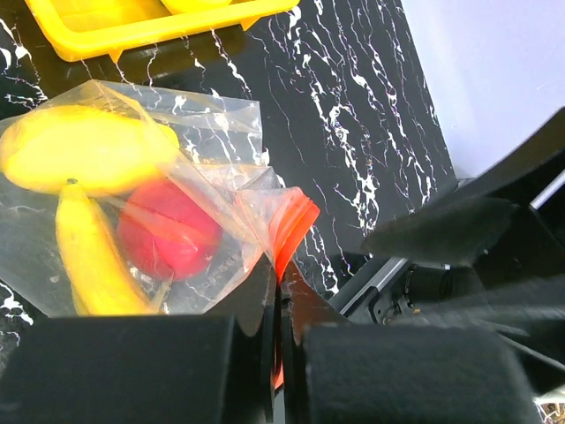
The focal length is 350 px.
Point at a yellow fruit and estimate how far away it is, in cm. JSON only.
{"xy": [107, 150], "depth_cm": 24.1}
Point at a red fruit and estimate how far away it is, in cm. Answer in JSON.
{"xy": [168, 236], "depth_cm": 24.4}
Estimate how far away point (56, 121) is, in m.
0.23
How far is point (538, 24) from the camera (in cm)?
51.8
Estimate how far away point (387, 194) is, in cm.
53.1
